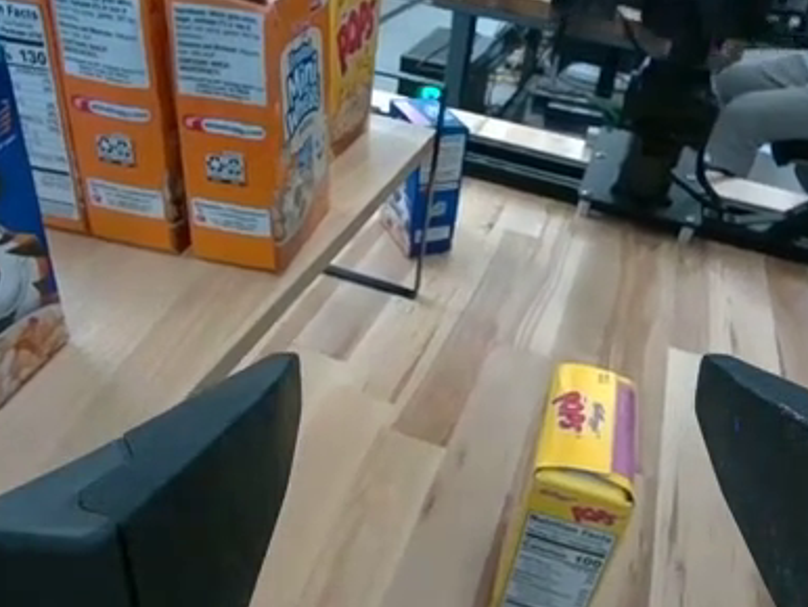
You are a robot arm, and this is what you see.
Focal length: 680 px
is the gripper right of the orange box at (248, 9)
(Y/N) Y
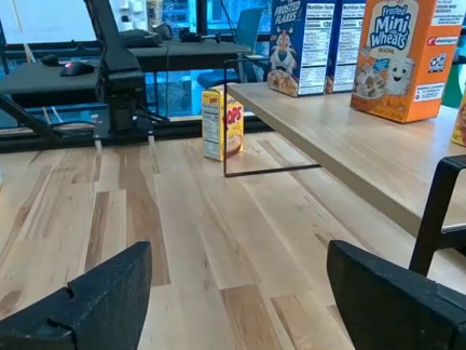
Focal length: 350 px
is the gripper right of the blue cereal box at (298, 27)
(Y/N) N
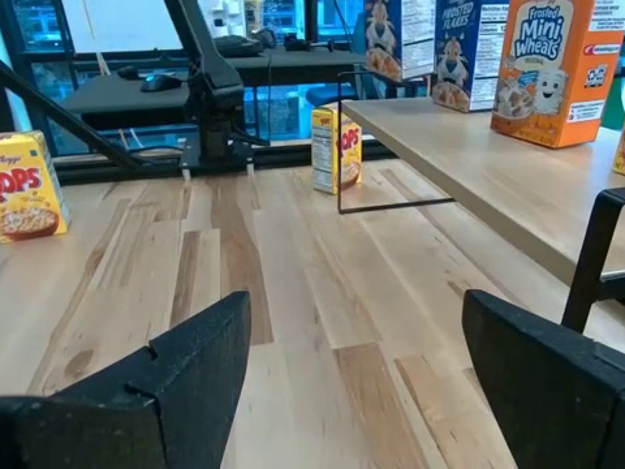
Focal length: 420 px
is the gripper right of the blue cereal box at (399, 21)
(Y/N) N
